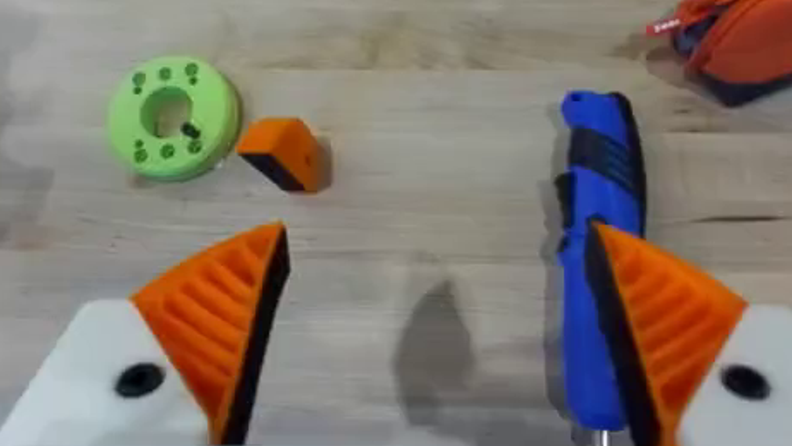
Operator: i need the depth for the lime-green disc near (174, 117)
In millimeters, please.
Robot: 449 mm.
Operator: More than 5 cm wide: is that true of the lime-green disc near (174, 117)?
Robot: Yes.
